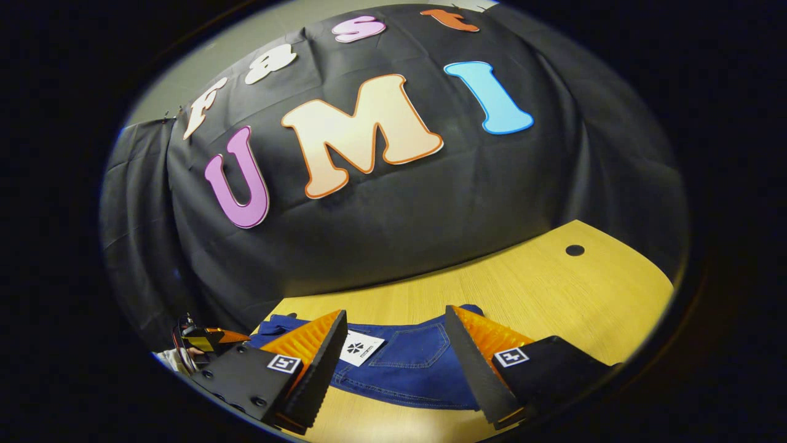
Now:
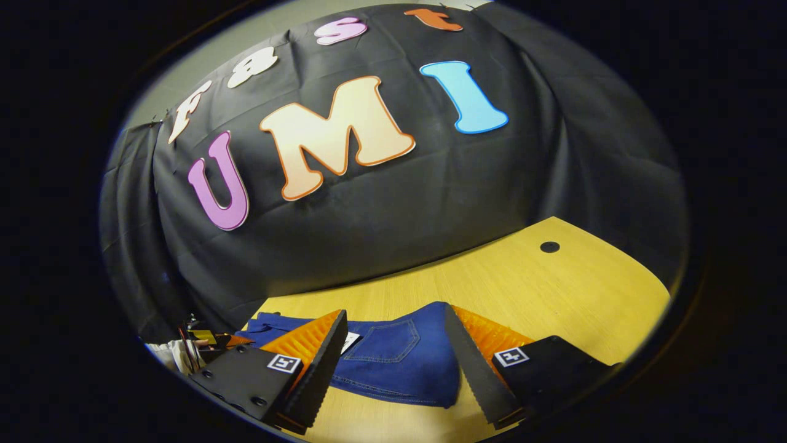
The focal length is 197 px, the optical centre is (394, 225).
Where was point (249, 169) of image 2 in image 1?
[271, 166]
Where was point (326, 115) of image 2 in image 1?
[351, 112]
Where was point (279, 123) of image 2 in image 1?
[302, 120]
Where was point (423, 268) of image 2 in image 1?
[448, 271]
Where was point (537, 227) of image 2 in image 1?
[562, 230]
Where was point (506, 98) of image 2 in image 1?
[530, 100]
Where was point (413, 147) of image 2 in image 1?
[441, 146]
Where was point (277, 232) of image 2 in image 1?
[298, 231]
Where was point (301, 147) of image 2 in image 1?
[326, 144]
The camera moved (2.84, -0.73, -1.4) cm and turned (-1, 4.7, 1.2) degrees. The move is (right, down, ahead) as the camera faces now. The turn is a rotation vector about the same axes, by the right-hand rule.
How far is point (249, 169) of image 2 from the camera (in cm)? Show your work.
Same point in image 1: (271, 166)
Lens distortion: too large to triangulate
Depth by eye ≈ 44.5 cm
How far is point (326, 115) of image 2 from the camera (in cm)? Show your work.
Same point in image 1: (351, 112)
Lens distortion: too large to triangulate
Depth by eye ≈ 44.0 cm
